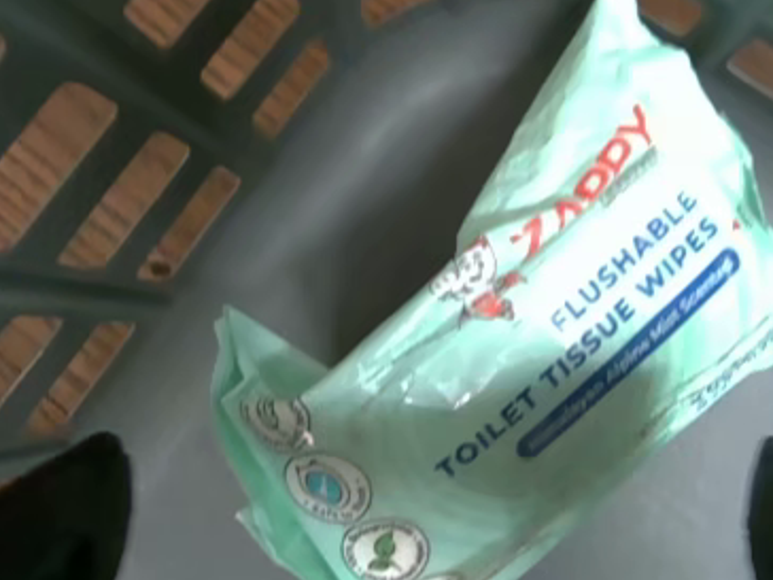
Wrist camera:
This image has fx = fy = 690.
How far is the green packet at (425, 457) beyond where the jaws currently end, along the gripper axis (millimetres)? No need to be exact. Don't use digits.
Eleven millimetres.

